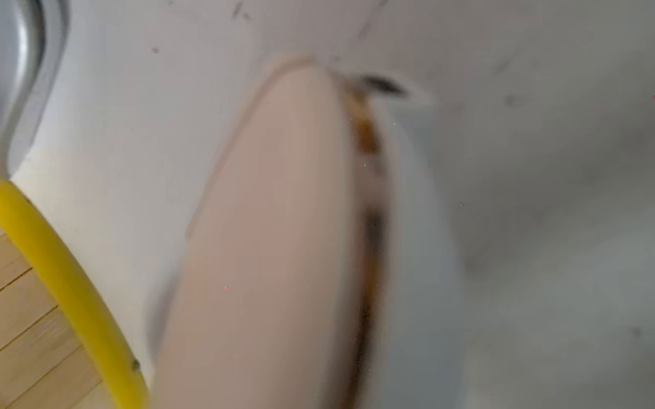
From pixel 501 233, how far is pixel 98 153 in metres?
0.111

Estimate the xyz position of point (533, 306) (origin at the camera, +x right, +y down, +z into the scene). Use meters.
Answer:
(0.027, 0.013, 0.081)

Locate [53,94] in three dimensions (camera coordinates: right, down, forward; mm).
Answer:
(-79, -30, 143)

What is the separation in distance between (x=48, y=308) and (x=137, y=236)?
75 millimetres

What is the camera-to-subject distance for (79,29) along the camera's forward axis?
0.382 feet

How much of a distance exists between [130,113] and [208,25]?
43mm

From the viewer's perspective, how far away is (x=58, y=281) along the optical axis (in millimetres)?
204

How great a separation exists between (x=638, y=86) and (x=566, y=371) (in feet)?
0.137

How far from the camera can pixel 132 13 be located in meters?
0.101

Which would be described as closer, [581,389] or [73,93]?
[581,389]

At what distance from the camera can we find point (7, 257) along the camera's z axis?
0.199 metres

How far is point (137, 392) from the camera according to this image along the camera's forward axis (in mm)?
231

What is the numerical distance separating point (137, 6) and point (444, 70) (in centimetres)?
6.3

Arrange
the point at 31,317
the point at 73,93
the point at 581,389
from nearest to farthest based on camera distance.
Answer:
the point at 581,389 → the point at 73,93 → the point at 31,317

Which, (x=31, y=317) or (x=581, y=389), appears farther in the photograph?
(x=31, y=317)

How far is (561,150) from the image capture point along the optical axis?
0.066 m

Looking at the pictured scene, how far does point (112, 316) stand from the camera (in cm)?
21.6

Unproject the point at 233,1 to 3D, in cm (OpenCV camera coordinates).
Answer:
(-1.5, -3.0, 8.3)

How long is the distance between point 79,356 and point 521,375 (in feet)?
0.583

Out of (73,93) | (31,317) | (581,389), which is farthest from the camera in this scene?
(31,317)

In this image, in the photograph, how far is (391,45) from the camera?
0.232 ft

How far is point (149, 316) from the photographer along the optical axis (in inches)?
7.46
